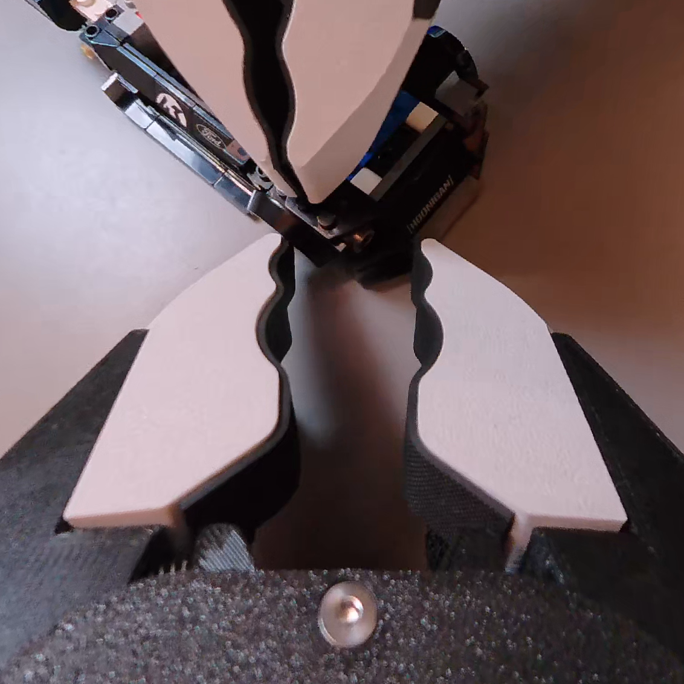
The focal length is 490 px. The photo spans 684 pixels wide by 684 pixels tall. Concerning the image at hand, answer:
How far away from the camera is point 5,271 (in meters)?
0.159

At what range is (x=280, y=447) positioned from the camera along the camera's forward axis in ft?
0.243

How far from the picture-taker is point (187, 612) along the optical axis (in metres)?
0.054

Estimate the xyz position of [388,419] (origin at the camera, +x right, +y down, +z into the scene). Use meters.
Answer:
(0.013, 0.020, 0.142)

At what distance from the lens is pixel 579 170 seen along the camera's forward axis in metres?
0.149

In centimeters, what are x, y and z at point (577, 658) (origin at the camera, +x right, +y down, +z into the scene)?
(2.3, 2.9, 5.0)

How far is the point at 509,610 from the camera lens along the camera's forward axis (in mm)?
53

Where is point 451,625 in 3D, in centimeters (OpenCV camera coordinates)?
(1.1, 2.7, 5.2)

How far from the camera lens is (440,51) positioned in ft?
0.400

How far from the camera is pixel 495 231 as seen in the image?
148 millimetres

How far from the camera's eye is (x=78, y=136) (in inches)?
6.48

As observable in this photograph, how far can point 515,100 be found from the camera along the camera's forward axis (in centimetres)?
15.4
